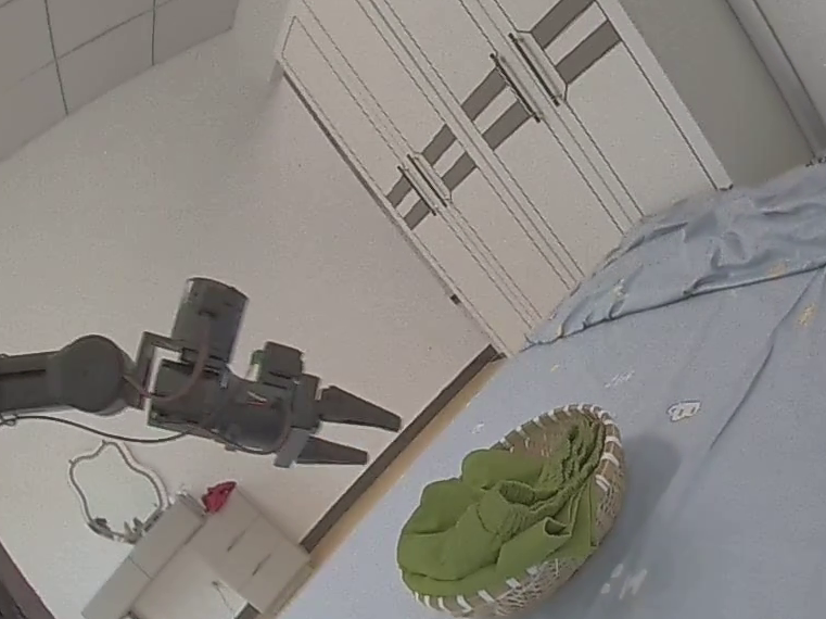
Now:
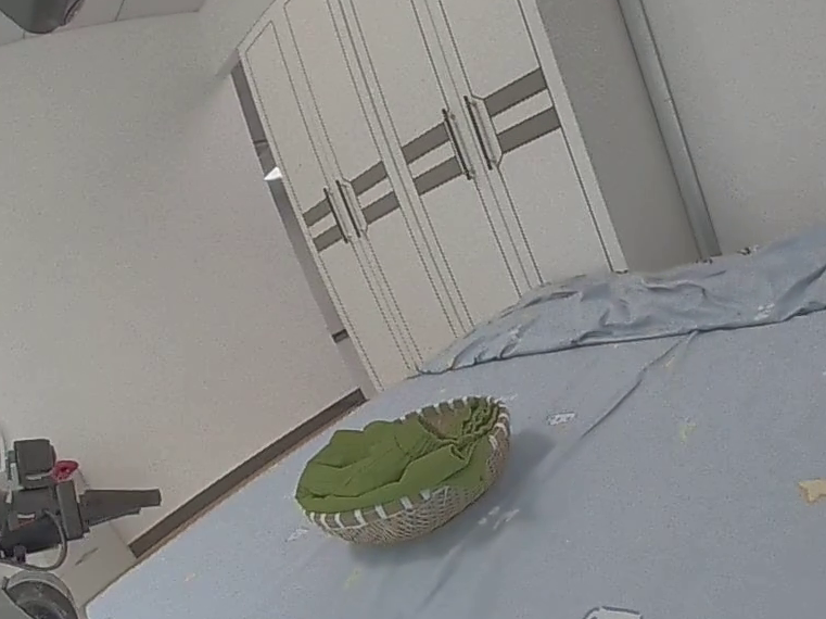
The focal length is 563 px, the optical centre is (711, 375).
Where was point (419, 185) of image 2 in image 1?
[490, 139]
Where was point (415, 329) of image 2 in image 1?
[524, 286]
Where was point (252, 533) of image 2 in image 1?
[382, 574]
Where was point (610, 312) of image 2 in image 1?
[721, 250]
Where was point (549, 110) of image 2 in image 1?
[604, 24]
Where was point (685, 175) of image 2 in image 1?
[775, 60]
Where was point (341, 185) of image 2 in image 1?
[413, 158]
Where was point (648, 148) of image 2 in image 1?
[727, 39]
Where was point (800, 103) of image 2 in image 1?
out of view
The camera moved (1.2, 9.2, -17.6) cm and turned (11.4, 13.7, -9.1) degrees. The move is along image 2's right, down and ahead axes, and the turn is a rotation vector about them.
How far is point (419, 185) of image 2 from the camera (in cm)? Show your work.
Same point in image 1: (490, 139)
Lens distortion: too large to triangulate
Depth by eye ≈ 179.7 cm
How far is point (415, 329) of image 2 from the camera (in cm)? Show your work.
Same point in image 1: (524, 286)
Lens distortion: too large to triangulate
Depth by eye ≈ 214.8 cm
